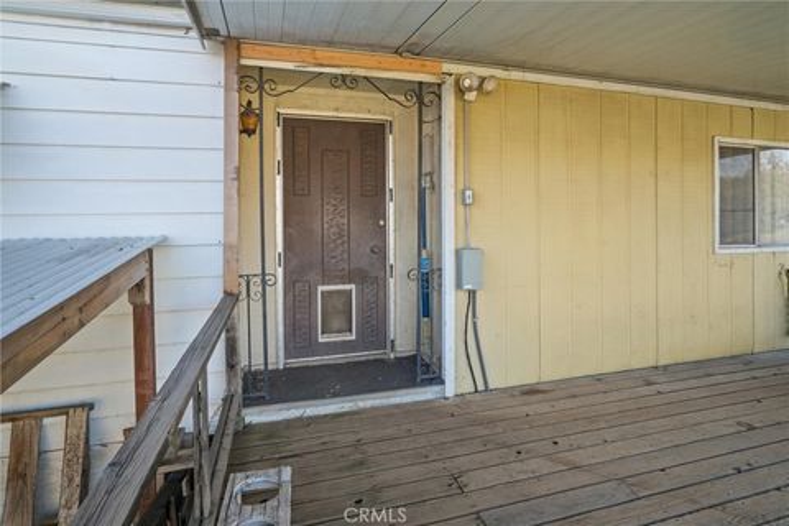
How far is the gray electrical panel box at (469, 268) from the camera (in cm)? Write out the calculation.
Opposite edges: (469, 246), (469, 290)
True span ≈ 30.9 cm
Span in the image = 290 - 246 = 44 px
Focal length ≈ 450 px
Depth = focal length · true span / span in the image = 450 · 30.9 / 44 = 316.0 cm
